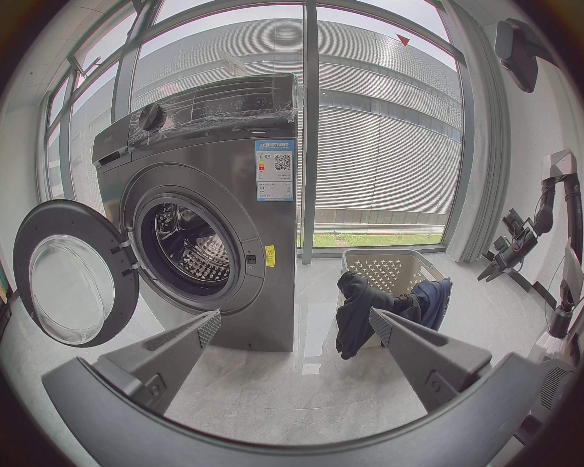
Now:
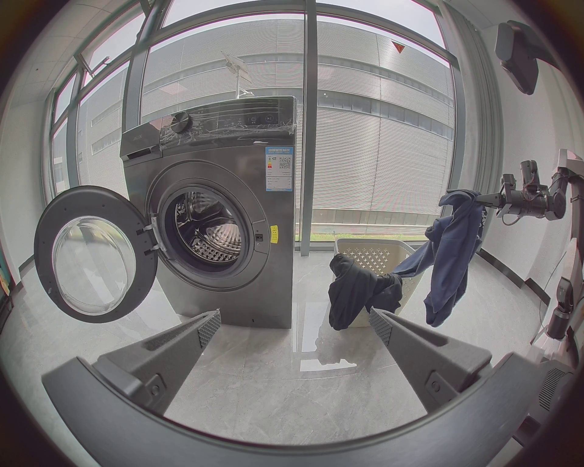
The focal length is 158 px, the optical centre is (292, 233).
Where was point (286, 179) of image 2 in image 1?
[284, 184]
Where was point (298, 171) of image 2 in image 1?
[299, 171]
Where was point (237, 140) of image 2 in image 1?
[218, 134]
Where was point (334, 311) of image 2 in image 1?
[343, 340]
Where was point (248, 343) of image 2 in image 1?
[245, 367]
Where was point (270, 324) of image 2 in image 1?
[269, 347]
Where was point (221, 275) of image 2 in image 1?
[211, 298]
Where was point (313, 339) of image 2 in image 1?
[317, 361]
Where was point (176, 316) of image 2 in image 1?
hidden
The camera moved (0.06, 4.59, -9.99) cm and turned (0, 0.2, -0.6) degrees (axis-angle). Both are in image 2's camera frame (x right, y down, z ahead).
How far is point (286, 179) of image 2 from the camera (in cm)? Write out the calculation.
Match in image 1: (284, 184)
Lens distortion: small
Corrected for the turn = (284, 184) rotated by (0, -0.2, 0.6) degrees = (284, 184)
Shift in y = 184 - 179 = 5 px, too small to triangulate
Depth by eye ≈ 37.8 cm
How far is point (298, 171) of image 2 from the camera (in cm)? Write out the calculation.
Match in image 1: (299, 171)
Lens distortion: small
Corrected for the turn = (299, 171) rotated by (0, -0.2, 0.6) degrees = (299, 171)
Shift in x = 299 - 298 = 1 px, too small to triangulate
Depth by eye ≈ 103.0 cm
